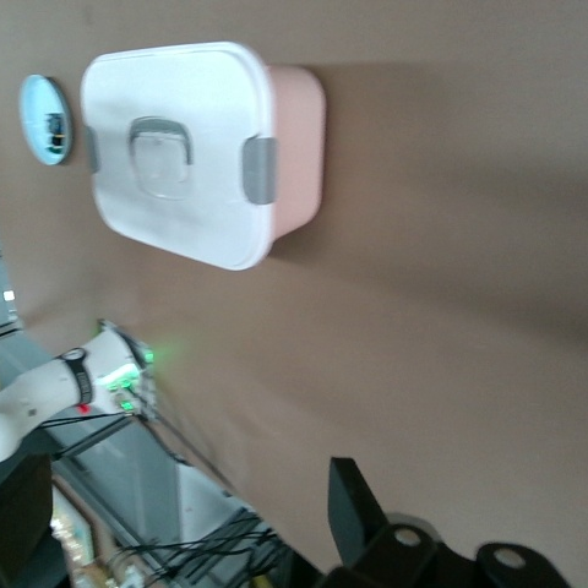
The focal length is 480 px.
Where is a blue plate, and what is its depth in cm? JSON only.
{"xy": [44, 110], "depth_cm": 102.7}
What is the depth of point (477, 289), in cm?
51.1
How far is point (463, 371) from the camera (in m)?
0.550
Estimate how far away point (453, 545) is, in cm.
63.8
